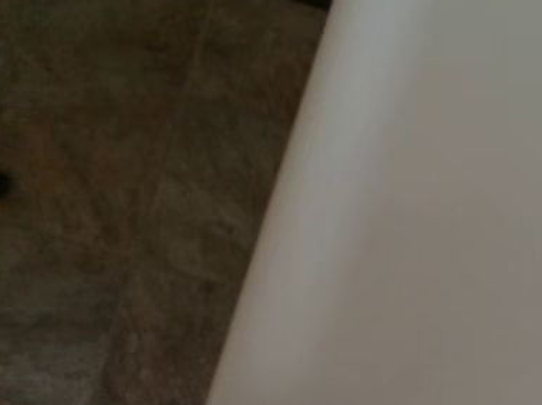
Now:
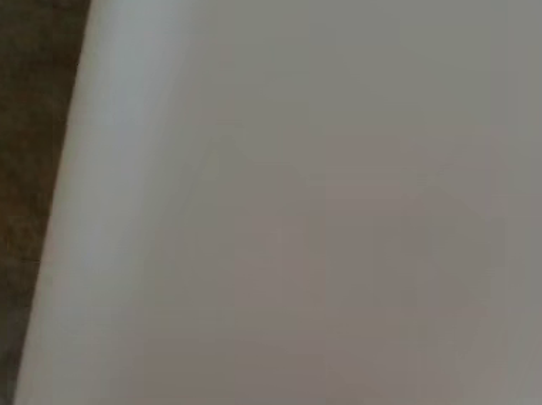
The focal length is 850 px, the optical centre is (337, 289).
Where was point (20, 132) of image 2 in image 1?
[75, 106]
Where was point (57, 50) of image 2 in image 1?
[119, 30]
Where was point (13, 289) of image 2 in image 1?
[52, 256]
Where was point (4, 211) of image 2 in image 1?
[51, 180]
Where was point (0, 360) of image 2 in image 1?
[32, 324]
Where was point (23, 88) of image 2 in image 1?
[82, 64]
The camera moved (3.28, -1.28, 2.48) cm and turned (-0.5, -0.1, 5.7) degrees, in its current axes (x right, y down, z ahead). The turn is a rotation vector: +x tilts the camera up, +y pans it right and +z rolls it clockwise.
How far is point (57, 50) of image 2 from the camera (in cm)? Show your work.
Match in image 1: (119, 30)
Lens distortion: small
Without the rotation = (119, 30) rotated by (0.5, 0.1, -5.7) degrees = (95, 45)
Disparity in x = 95 − 57 = 38 px
Pixels from centre = 95 − 337 = -242 px
Depth = (focal length × move right − pixels from centre × move ahead) / disparity = (850 × 3.28 − (-242) × 2.48) / 38 = (2788 − (-600.16)) / 38 = 3388.16 / 38 = 89.2 cm
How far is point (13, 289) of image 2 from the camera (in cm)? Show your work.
Match in image 1: (52, 256)
Lens distortion: small
Without the rotation = (52, 256) rotated by (0.5, 0.1, -5.7) degrees = (51, 277)
Disparity in x = 51 − 13 = 38 px
Pixels from centre = 51 − 337 = -286 px
Depth = (focal length × move right − pixels from centre × move ahead) / disparity = (850 × 3.28 − (-286) × 2.48) / 38 = (2788 − (-709.28)) / 38 = 3497.28 / 38 = 92.0 cm
